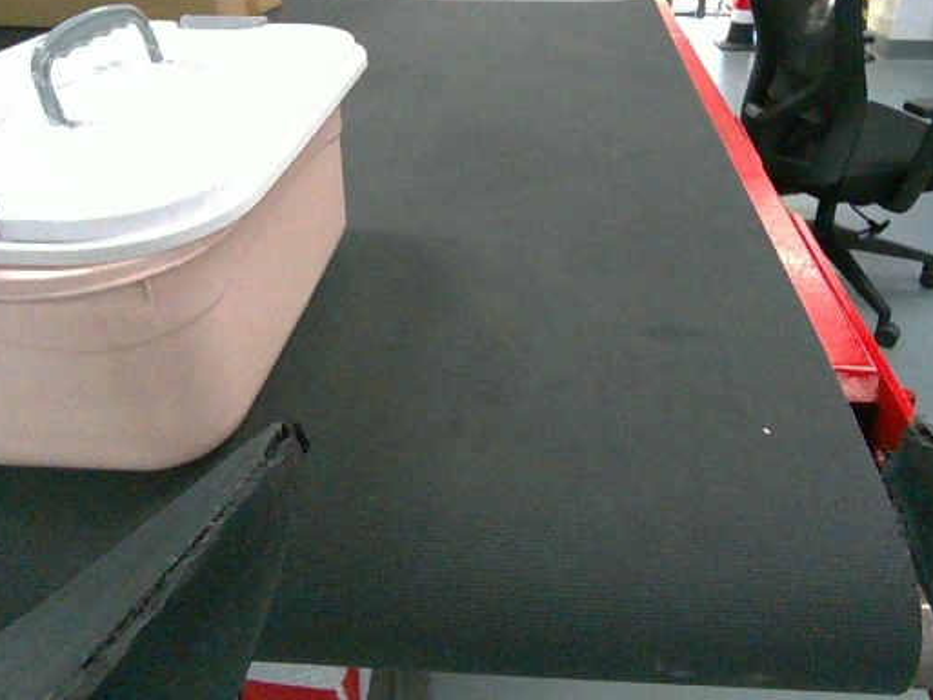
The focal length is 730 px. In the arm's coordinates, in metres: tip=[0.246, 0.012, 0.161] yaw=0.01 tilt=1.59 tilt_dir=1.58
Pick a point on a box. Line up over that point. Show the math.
Box: at (133, 320)
Spot straight below the gripper: below the picture
Offset right in the picture ≈ -0.176 m
Offset up in the picture ≈ 0.181 m
Picture right, in the arm's axes = (cos(yaw), sin(yaw)) = (cos(0.01), sin(0.01)) = (1.000, 0.010)
Picture up, in the arm's axes = (-sin(yaw), cos(yaw)) = (-0.010, 1.000)
Move = offset right · picture right + offset up · picture up = -0.176 · (1.000, 0.010) + 0.181 · (-0.010, 1.000) = (-0.178, 0.179) m
Target = tip + move = (0.246, 0.012) + (-0.178, 0.179) = (0.068, 0.191) m
Length of the move = √((-0.178)² + 0.179²) = 0.252 m
Lined up to begin with (within 0.02 m)? 0.252 ≥ 0.02, so no
